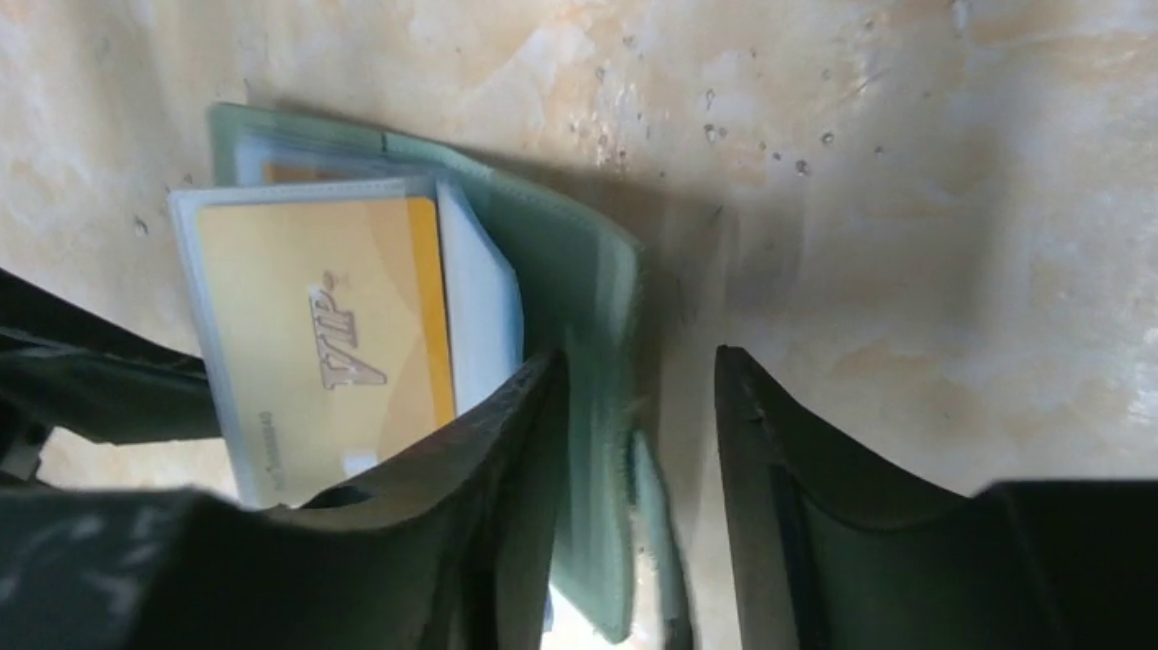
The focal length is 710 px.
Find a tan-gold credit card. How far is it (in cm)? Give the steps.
Pixel: (322, 268)
Endpoints: (221, 357), (447, 336)
Size in pixels = sqrt((447 - 221)^2 + (357 - 336)^2) = 227 px
Actual size ≈ 5.2 cm
Distance = focal length * actual size / size in pixels = 710 * 5.2 / 227 = 16.3 cm
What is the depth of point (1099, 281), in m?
0.124
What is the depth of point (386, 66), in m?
0.186
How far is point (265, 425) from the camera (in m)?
0.172
